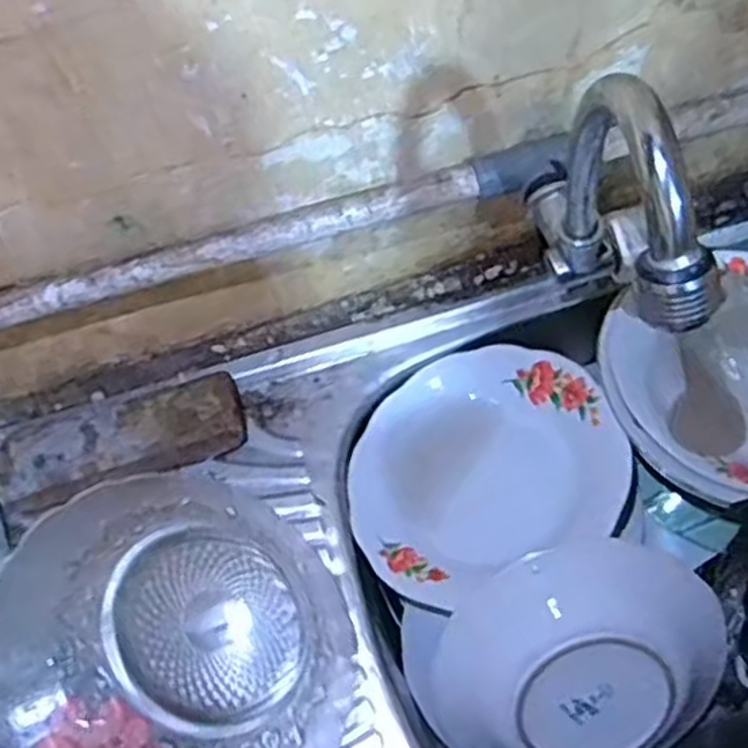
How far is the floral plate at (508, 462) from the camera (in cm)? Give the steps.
Edges: (353, 536), (614, 413)
True size ≈ 21.7 cm
Size in the image = √((614 - 353)² + (536 - 413)²) = 289 px
Focal length ≈ 890 px
Distance = focal length · true size / size in the image = 890 · 21.7 / 289 = 66.8 cm
